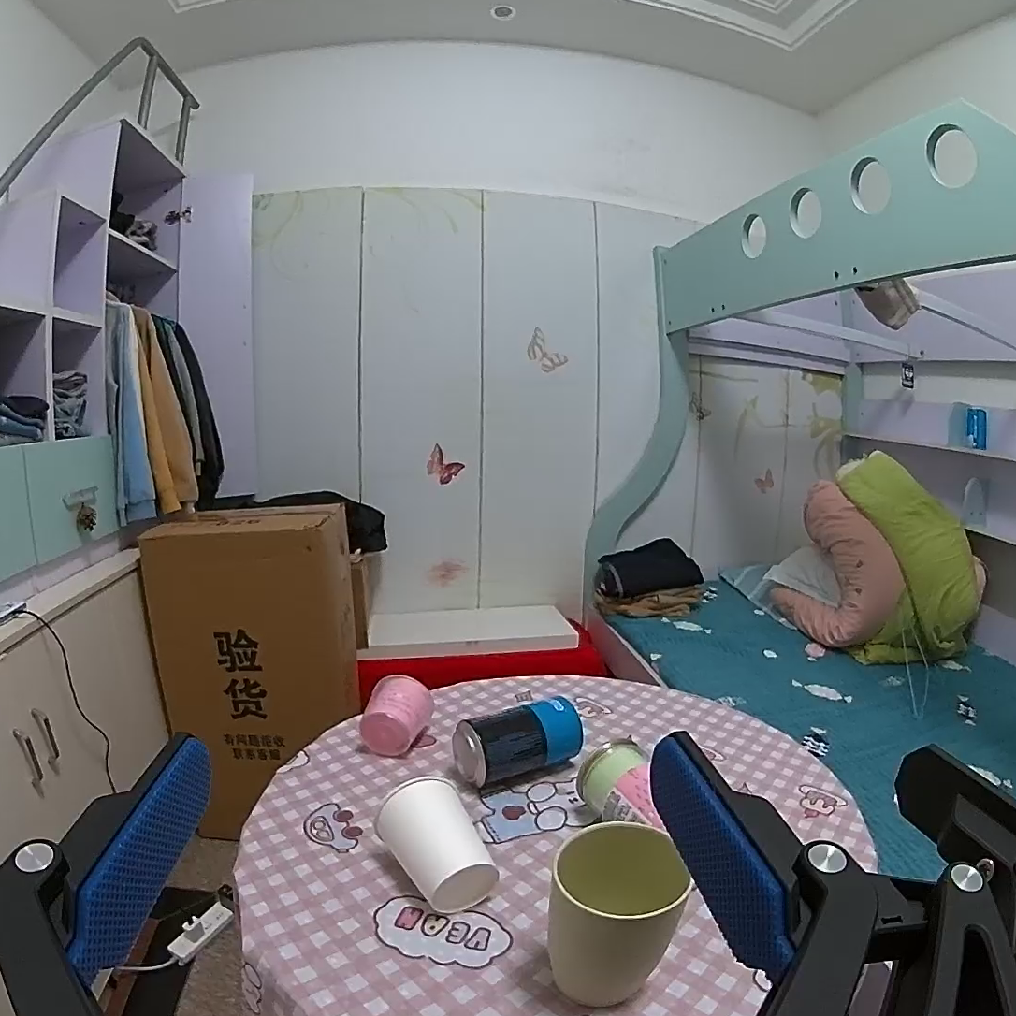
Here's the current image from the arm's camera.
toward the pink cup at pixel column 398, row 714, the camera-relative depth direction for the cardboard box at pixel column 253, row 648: closer
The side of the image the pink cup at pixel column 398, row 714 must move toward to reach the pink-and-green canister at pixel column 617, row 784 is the right.
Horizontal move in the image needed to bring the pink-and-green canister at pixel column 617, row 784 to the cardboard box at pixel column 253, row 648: left.
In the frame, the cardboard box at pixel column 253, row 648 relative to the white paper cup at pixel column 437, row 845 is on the left.
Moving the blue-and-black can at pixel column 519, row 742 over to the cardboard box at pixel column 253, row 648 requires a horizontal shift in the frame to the left.
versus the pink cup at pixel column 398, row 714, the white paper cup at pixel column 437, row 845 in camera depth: closer
